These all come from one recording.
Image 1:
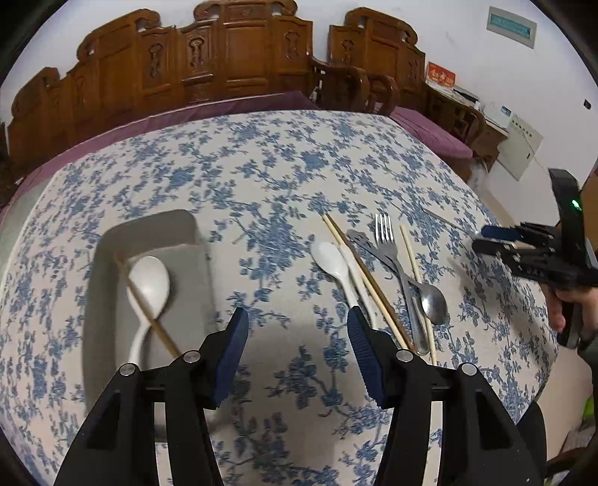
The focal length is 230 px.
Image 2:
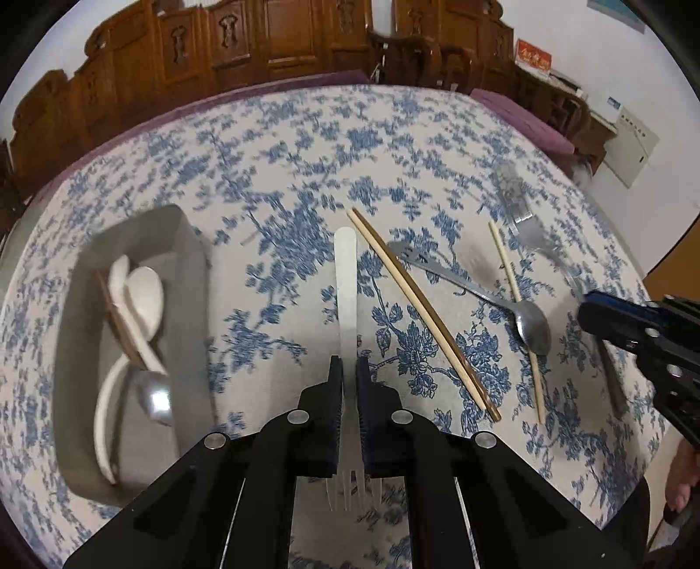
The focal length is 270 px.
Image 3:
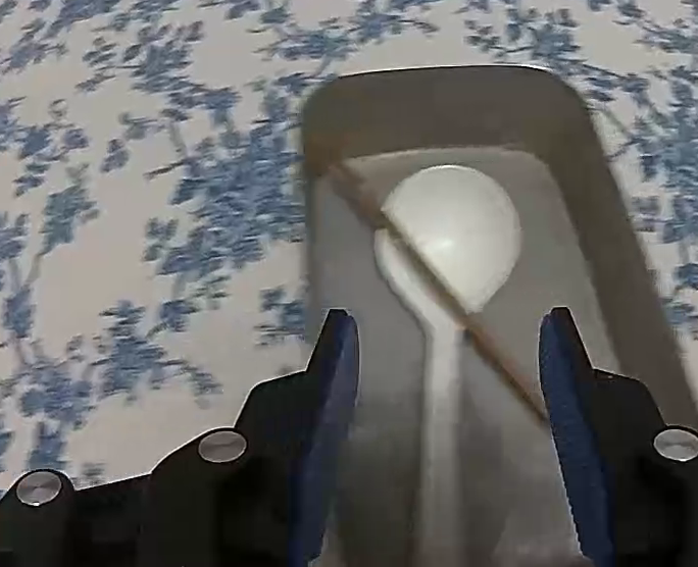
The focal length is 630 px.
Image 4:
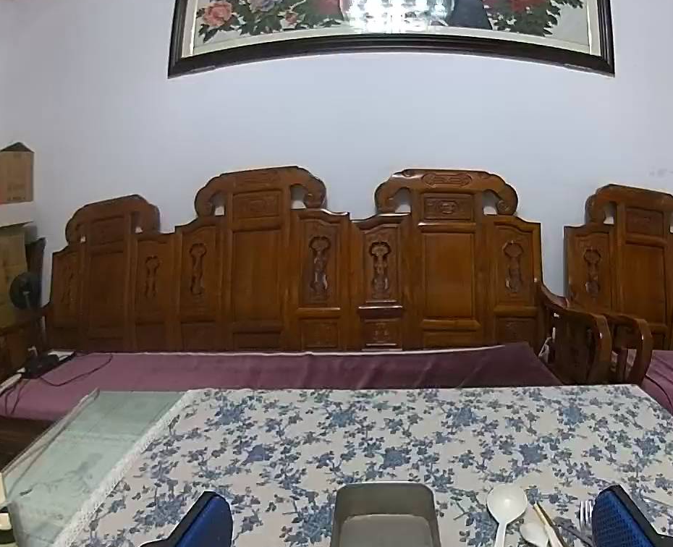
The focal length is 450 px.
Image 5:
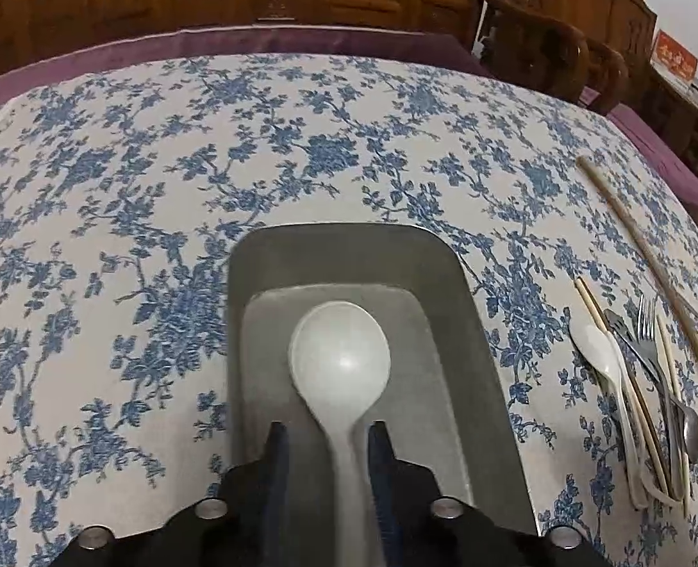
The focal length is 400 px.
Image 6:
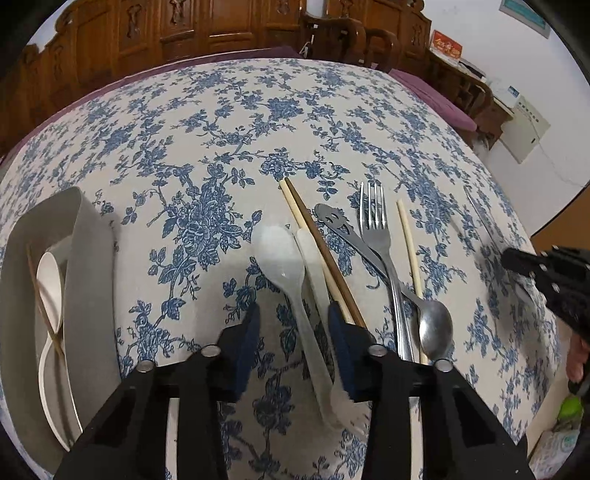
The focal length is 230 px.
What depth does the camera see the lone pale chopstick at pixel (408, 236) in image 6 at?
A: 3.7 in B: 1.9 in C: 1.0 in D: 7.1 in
D

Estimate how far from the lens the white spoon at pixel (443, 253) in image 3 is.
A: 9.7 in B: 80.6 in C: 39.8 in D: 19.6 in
A

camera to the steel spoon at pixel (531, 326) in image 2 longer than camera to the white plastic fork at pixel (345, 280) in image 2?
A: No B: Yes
B

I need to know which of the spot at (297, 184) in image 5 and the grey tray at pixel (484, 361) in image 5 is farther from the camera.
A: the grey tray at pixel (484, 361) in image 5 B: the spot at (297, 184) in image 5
B

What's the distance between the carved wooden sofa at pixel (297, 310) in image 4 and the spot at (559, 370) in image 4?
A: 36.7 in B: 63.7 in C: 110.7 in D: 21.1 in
A

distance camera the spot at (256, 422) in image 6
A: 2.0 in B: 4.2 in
B

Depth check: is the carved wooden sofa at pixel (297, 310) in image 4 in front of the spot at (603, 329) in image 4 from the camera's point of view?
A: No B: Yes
A

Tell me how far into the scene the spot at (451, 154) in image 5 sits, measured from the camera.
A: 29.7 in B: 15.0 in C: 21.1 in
B

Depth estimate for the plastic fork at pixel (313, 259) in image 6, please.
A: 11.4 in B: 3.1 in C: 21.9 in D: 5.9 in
D

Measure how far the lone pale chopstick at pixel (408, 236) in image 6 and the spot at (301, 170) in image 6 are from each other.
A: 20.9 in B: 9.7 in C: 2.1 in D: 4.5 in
D

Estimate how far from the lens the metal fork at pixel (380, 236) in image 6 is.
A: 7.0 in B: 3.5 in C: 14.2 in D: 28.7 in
A

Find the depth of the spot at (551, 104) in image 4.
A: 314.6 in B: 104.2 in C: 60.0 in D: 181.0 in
C

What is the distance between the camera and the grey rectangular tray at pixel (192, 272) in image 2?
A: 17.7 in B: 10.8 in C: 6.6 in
C

